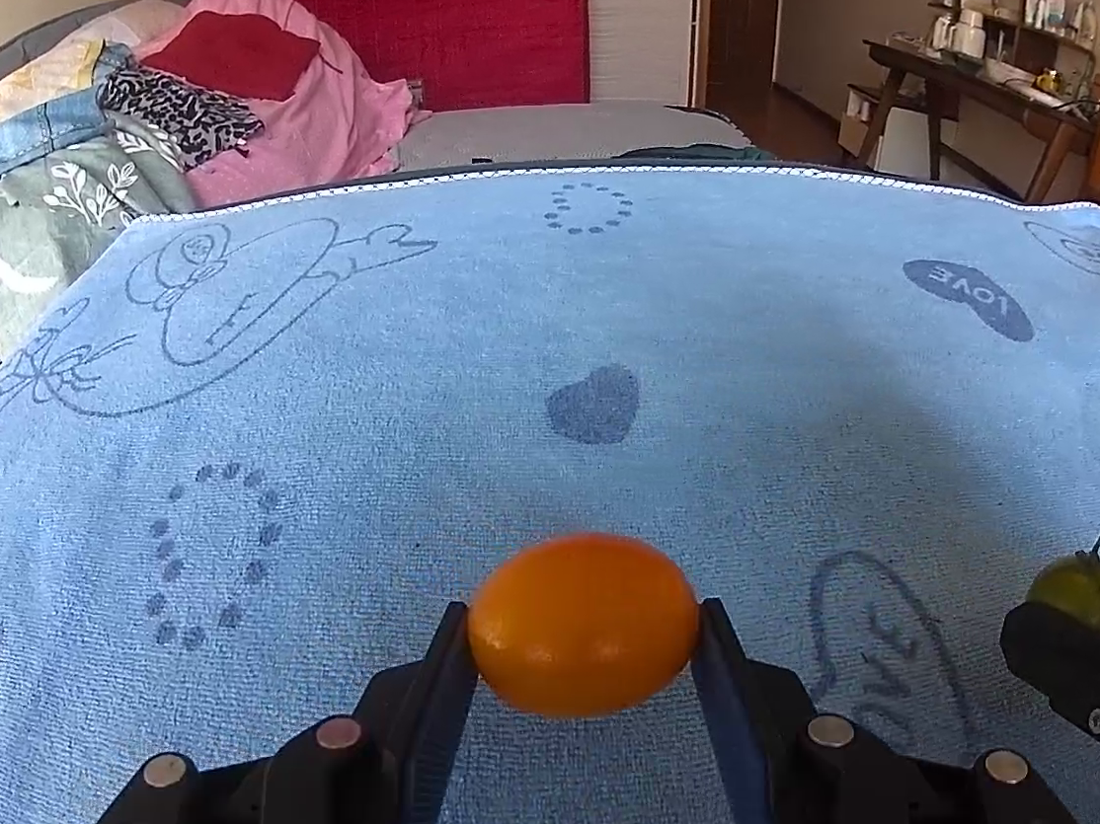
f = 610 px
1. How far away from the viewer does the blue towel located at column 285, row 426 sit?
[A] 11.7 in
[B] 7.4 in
[B] 7.4 in
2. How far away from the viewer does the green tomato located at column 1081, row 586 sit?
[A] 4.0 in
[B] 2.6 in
[A] 4.0 in
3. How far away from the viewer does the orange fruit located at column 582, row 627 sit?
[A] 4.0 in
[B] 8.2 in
[A] 4.0 in
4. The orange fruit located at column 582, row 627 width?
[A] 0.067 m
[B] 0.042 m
[B] 0.042 m
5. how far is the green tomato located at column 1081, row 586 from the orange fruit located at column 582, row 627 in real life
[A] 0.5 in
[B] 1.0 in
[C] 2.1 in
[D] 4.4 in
[D] 4.4 in
